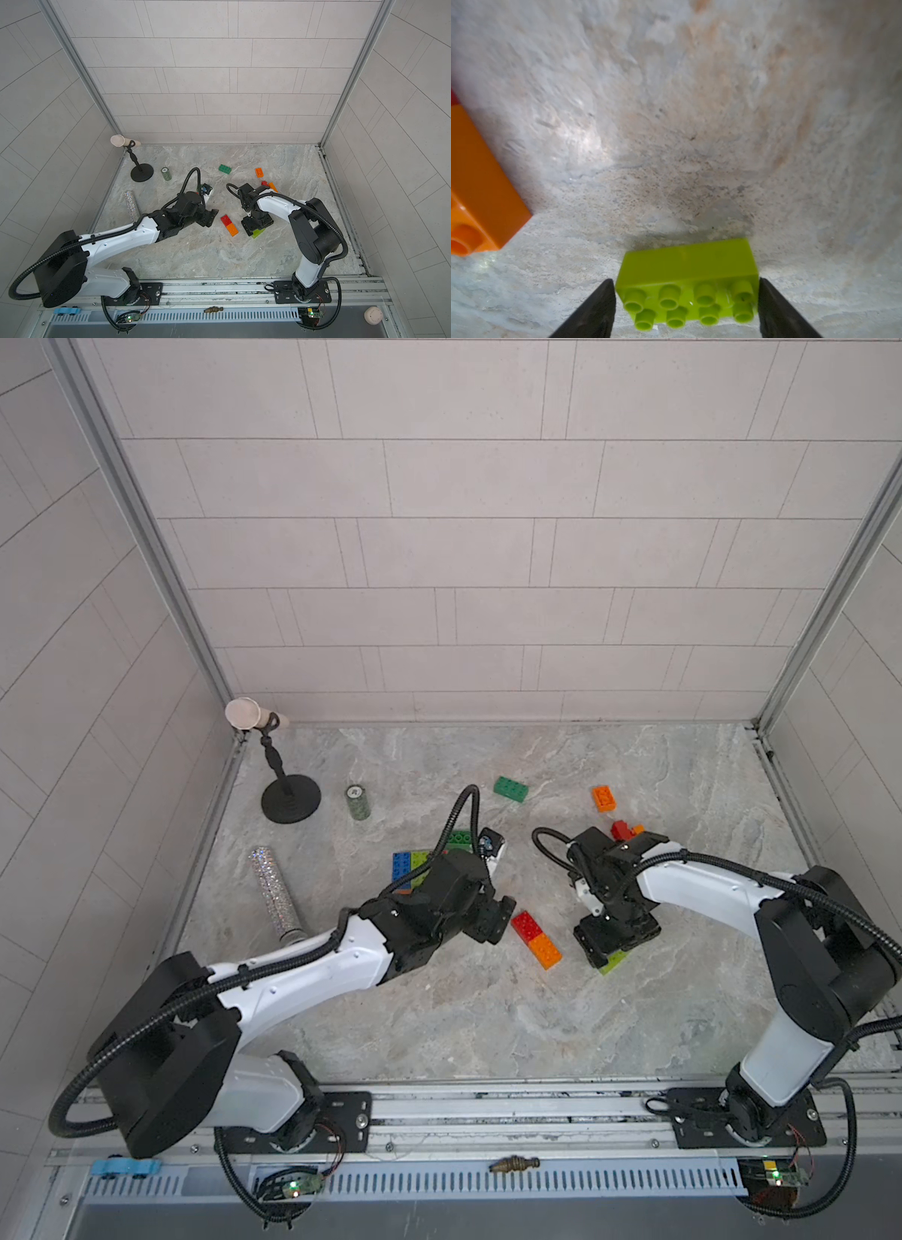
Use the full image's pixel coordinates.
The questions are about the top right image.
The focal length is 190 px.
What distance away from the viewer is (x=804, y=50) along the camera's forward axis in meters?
0.058

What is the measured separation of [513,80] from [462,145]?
0.094ft

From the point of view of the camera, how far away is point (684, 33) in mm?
58

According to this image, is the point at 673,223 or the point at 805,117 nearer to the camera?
the point at 805,117

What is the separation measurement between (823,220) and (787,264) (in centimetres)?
3.1

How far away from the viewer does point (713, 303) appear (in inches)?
3.15

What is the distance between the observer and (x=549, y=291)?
119 mm

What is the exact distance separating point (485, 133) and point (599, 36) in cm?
5.7

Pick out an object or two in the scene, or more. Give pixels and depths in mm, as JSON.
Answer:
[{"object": "lime brick", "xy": [690, 263], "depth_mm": 85}]

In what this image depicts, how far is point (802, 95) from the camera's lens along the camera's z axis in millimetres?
63

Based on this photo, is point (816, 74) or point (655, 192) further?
point (655, 192)

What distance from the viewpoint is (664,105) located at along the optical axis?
6.7cm

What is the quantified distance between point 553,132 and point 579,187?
2.3cm

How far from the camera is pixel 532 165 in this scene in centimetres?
8.0

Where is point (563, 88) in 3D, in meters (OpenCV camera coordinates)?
(-0.038, -0.025, 0.066)

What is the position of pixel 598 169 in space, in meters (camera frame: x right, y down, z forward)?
(-0.032, 0.001, 0.079)

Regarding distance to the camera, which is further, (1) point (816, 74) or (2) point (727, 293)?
(2) point (727, 293)

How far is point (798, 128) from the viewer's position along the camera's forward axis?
6.8 centimetres
